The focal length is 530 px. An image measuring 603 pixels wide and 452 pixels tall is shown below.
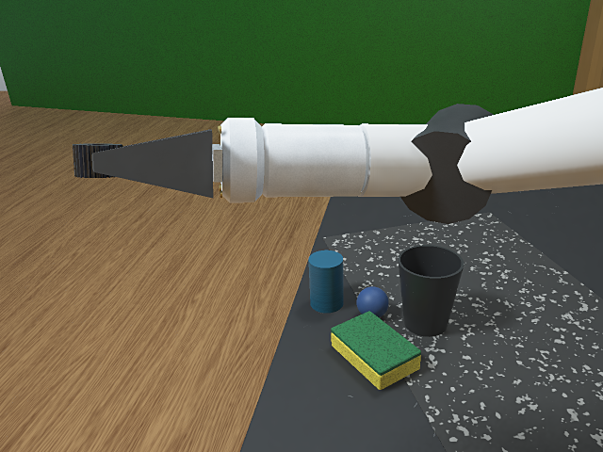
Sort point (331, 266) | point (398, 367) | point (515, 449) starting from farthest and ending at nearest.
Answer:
point (331, 266), point (398, 367), point (515, 449)

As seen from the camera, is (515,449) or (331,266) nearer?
(515,449)

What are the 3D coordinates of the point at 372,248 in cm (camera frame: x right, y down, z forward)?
(11.8, 3.7, 88.0)

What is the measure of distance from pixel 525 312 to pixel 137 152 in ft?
1.906

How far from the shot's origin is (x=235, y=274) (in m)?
2.202

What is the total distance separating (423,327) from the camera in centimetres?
66.5

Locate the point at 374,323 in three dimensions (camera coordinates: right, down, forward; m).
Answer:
(0.091, 0.121, 0.657)

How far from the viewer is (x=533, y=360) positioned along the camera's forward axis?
0.627 metres

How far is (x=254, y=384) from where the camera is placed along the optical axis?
1.631 metres

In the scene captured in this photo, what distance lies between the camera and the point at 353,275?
0.808m

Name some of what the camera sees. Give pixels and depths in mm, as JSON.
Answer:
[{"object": "cup", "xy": [429, 292], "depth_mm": 632}, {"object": "sponge", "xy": [376, 349], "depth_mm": 614}, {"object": "ball", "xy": [372, 301], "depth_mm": 687}, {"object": "cylinder", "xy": [326, 281], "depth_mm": 704}]

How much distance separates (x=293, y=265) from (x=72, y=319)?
0.887m

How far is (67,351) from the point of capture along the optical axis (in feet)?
5.936

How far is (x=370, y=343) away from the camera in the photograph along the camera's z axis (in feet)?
2.049

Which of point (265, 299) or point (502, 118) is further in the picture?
point (265, 299)

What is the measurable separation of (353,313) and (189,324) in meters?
1.303

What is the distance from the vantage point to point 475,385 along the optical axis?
1.953ft

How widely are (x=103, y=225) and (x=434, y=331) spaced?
2320 millimetres
